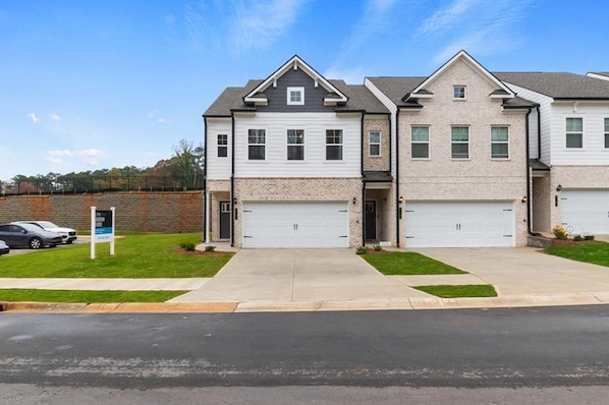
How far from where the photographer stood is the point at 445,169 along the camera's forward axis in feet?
62.1

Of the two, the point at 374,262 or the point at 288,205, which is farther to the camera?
the point at 288,205

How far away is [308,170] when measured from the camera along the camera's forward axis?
18.6 m

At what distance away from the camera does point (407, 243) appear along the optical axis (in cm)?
1902

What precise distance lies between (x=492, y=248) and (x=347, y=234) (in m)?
6.93

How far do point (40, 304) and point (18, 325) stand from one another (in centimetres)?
139

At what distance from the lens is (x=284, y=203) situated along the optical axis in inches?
739

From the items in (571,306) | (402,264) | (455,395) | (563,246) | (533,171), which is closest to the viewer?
(455,395)

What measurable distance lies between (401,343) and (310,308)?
2.70 meters

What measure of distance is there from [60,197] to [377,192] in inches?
1165

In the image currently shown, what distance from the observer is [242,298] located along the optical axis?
895 centimetres

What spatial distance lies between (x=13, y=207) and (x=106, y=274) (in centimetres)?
3096

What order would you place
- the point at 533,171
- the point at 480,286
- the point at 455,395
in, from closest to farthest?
1. the point at 455,395
2. the point at 480,286
3. the point at 533,171

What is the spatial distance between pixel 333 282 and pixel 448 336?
468 centimetres

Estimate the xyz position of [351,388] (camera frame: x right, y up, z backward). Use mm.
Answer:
(548, -2154, -4419)

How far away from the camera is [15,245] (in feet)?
72.5

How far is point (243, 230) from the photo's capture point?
732 inches

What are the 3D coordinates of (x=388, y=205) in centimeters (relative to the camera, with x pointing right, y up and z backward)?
(439, -13, -1991)

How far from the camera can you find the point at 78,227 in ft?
113

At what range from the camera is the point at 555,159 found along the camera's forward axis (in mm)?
19219

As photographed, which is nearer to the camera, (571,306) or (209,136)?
(571,306)

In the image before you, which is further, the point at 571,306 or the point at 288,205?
the point at 288,205

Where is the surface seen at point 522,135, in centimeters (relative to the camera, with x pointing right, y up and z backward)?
(1084, 332, -1905)
